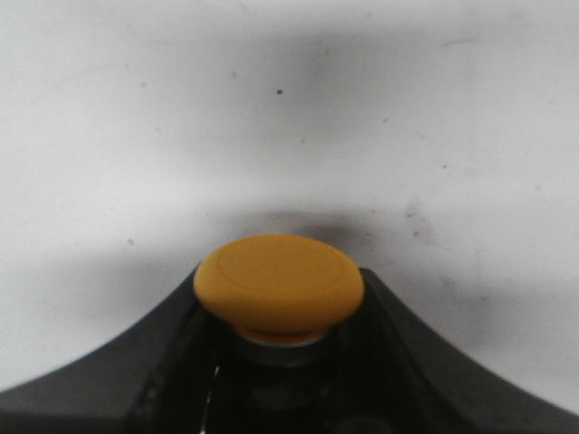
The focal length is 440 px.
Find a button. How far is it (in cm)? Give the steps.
Pixel: (278, 285)
Opposite edges: (194, 287), (363, 287)
Size in the image = 363 - 194 = 169 px
Real size ~ 3.9 cm
Depth = focal length * real size / size in the image = 440 * 3.9 / 169 = 10.2 cm
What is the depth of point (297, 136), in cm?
13.5
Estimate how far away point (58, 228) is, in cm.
14.0
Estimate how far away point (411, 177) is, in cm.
13.8
